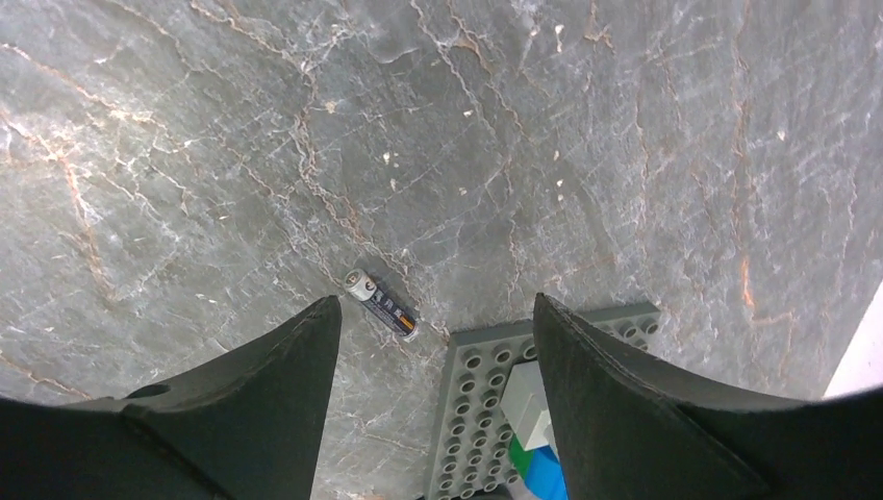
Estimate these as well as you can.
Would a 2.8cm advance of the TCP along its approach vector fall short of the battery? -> no
